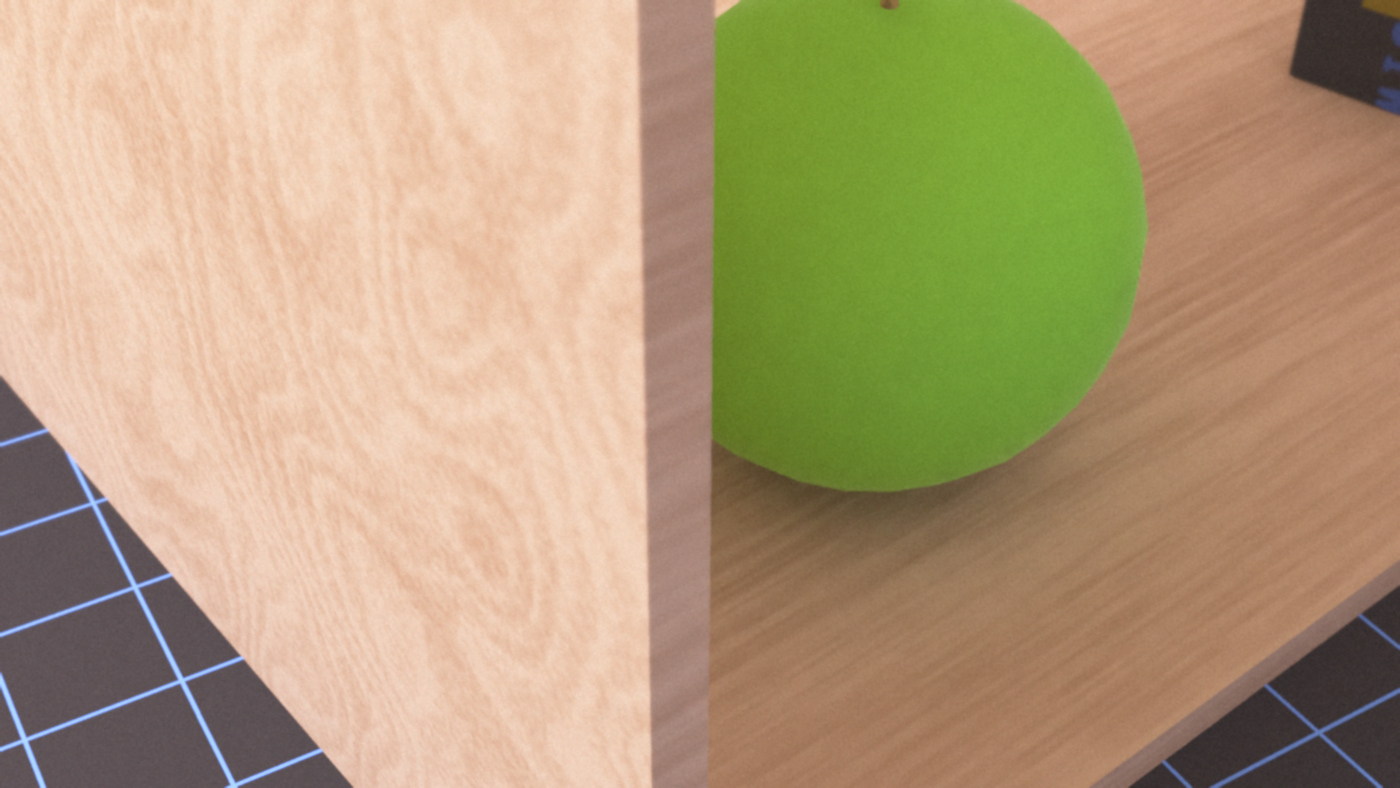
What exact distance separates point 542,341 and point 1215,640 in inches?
5.50

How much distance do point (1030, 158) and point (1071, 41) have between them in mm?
169

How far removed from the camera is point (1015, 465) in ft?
0.93

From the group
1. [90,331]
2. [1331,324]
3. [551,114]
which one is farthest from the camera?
[1331,324]

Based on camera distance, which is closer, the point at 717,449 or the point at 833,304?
the point at 833,304

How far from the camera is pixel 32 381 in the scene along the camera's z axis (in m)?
0.30

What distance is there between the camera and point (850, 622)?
257 millimetres

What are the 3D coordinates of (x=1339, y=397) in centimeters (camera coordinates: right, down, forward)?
(10.3, 0.1, 29.8)

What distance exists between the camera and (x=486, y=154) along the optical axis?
0.14 m

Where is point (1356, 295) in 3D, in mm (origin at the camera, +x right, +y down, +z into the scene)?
(113, -17, 321)

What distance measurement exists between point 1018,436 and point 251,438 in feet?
0.34

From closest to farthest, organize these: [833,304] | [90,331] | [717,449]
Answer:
[833,304] < [90,331] < [717,449]

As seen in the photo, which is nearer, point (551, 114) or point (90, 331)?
point (551, 114)

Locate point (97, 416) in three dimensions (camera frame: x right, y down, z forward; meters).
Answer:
(-0.088, 0.003, 0.272)

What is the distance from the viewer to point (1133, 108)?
373 mm

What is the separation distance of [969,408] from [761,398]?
1.08 inches

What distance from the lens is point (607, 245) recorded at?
13.5cm

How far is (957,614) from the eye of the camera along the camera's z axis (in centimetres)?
25.9

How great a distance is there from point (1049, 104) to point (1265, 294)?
0.10 meters

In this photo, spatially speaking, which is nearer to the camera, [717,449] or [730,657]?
[730,657]

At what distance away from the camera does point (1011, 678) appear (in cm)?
24.9

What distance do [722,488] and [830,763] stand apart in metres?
0.06

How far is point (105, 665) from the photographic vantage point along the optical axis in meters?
0.26
